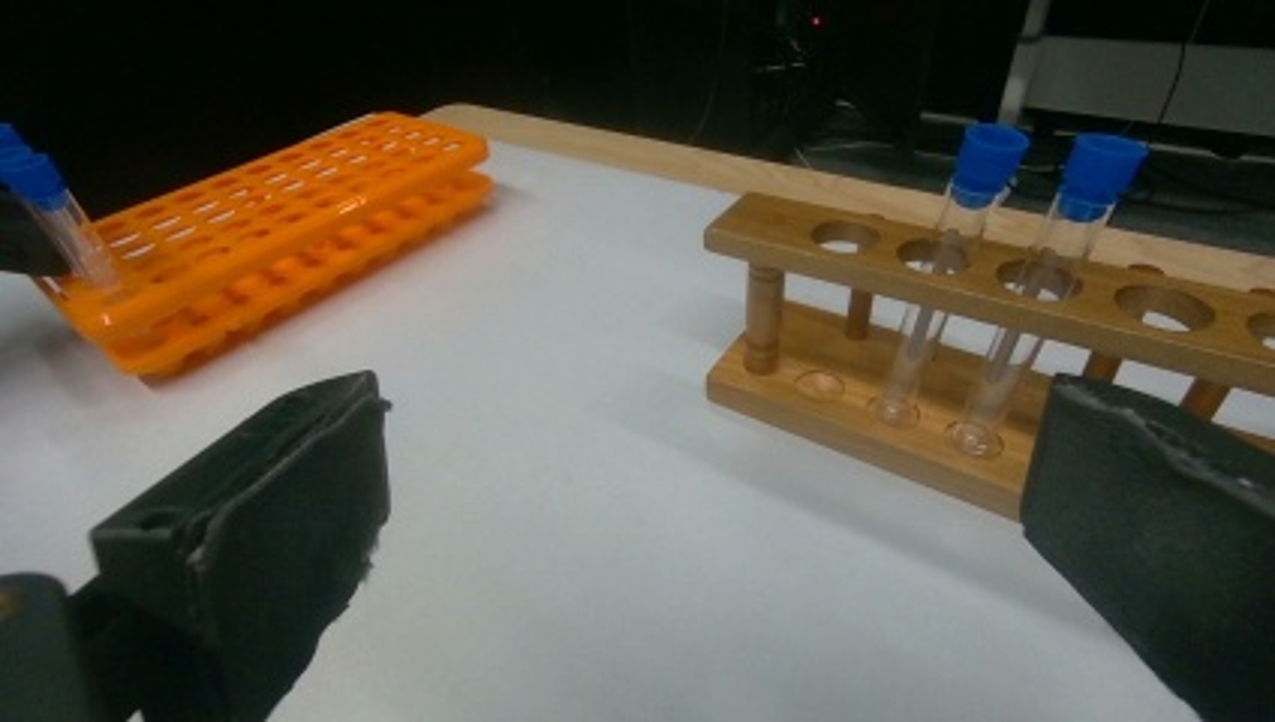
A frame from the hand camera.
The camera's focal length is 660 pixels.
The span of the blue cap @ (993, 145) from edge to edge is 1.5 cm.
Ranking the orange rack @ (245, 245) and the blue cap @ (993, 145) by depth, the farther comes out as the orange rack.
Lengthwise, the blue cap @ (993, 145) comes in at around 2.4 cm.
